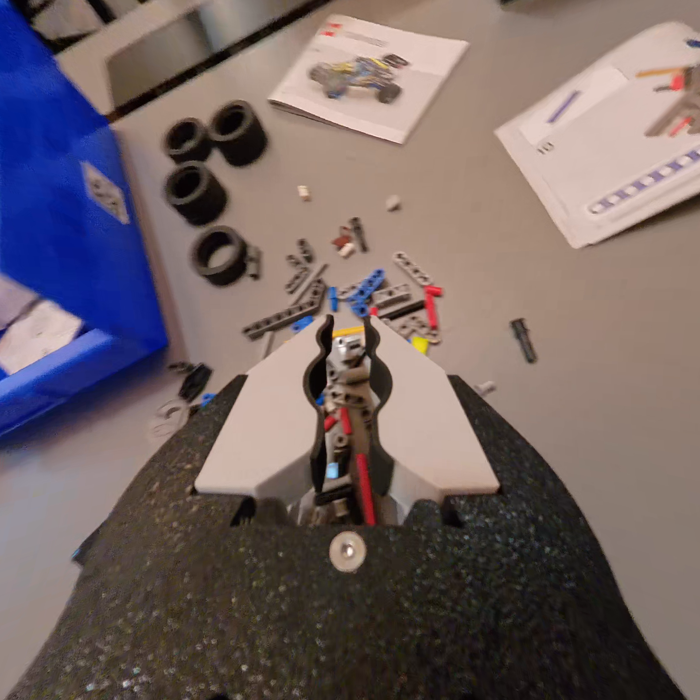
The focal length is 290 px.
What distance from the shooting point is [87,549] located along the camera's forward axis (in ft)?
0.58

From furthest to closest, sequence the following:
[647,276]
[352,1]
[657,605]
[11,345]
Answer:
[352,1] → [11,345] → [647,276] → [657,605]

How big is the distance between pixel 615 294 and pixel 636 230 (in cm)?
4.2

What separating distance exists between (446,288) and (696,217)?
0.14 meters

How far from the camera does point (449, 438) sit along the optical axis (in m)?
0.07

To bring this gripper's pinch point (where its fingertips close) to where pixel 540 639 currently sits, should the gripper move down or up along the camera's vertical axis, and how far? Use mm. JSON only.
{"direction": "down", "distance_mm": 55}

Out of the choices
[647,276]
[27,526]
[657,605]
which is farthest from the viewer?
[27,526]

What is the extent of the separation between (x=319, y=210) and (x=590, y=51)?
220 millimetres

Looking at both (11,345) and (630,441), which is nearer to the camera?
(630,441)

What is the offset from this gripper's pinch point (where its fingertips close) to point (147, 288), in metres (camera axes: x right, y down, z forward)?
(-0.153, -0.032, 0.069)

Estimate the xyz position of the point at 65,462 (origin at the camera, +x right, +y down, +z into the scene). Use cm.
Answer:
(-20.1, 8.0, 20.8)

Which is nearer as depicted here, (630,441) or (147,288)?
(630,441)

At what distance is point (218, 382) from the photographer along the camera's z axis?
0.657ft

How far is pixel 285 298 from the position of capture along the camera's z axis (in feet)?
0.68

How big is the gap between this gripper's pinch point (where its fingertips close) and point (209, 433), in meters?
0.09

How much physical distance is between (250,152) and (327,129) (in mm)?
66

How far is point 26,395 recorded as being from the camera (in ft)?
0.55

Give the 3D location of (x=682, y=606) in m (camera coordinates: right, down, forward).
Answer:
(0.141, 0.108, 0.124)

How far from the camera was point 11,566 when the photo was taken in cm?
19.4

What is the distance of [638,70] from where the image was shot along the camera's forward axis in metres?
0.17

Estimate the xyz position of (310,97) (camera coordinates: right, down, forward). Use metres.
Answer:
(-0.033, -0.212, 0.246)

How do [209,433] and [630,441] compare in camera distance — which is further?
[630,441]

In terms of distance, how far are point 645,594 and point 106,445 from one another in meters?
0.31

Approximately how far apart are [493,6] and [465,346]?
287 mm

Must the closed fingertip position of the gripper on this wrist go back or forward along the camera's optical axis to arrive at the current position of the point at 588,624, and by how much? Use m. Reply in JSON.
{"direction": "back", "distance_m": 0.110}

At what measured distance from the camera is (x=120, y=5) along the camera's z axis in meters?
1.64

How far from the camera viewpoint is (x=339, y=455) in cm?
16.5
